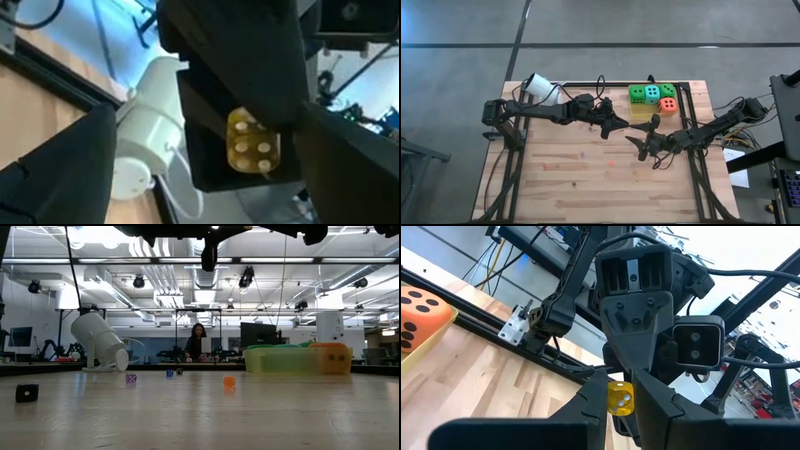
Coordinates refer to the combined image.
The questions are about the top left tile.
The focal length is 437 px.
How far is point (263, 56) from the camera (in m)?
0.129
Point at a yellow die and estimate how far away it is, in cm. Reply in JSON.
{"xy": [254, 144], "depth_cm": 11.6}
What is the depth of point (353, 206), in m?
0.079
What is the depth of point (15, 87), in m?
0.617
